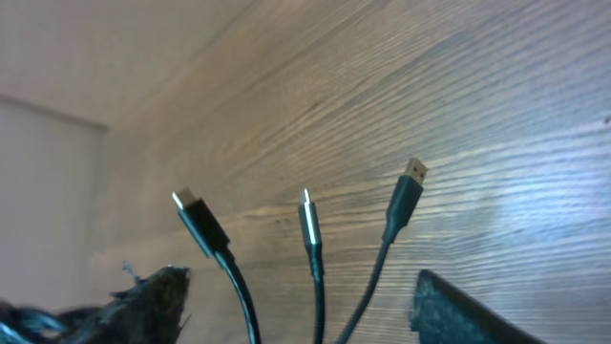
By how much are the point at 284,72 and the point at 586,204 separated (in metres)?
0.378

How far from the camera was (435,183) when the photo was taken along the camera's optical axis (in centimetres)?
29.1

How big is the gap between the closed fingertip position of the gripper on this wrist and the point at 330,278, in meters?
0.266

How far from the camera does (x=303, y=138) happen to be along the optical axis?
0.413 meters

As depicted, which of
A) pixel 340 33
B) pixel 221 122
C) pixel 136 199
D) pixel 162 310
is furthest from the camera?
pixel 136 199

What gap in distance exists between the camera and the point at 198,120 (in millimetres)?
603

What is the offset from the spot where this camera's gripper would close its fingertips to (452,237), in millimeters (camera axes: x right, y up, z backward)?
(133, -24, -179)

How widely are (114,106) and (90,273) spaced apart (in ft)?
1.509

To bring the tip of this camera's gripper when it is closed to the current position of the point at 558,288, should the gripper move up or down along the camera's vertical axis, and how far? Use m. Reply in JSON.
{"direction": "down", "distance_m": 0.050}

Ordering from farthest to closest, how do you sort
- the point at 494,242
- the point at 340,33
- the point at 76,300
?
the point at 76,300 → the point at 340,33 → the point at 494,242

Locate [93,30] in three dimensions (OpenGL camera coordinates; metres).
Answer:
(-0.405, 0.271, -0.591)

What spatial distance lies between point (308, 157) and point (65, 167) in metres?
0.857

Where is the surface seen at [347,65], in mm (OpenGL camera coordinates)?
(55, 132, -388)

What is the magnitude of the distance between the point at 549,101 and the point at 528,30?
0.069 metres

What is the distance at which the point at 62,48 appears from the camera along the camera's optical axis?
2.076ft

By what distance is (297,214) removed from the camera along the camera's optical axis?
40.0 centimetres

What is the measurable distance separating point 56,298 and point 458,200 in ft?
3.280

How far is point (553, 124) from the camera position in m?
0.241

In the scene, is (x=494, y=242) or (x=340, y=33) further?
(x=340, y=33)

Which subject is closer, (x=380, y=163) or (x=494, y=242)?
(x=494, y=242)

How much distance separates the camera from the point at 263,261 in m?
0.419

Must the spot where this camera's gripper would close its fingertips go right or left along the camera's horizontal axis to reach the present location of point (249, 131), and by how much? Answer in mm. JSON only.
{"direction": "left", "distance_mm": 84}

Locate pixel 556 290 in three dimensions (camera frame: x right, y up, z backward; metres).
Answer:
(0.183, -0.087, -0.222)

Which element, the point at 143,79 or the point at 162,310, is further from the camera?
the point at 143,79

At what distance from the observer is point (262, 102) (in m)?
0.483

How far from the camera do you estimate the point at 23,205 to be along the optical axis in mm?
805

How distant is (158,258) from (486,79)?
0.609 m
